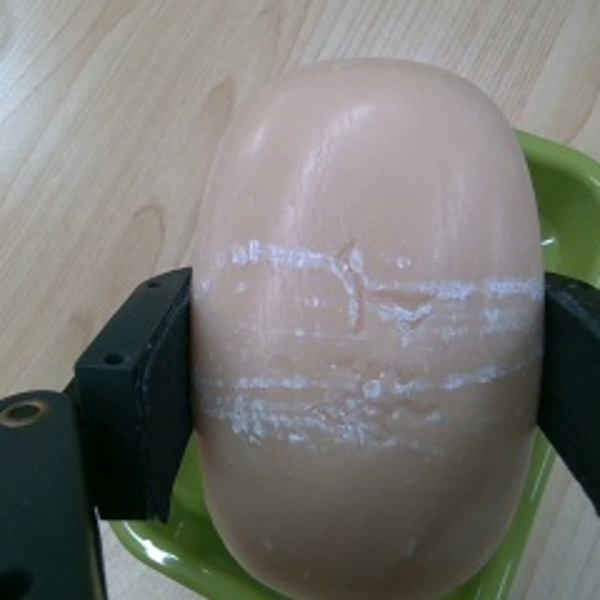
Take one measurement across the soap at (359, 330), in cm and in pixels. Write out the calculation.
Actual span ≈ 5.0 cm
Opposite edges: (191, 330), (541, 330)
Span in pixels = 541 - 191 = 350 px
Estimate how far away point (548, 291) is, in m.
0.08
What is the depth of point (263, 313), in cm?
7.1
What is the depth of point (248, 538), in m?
0.08
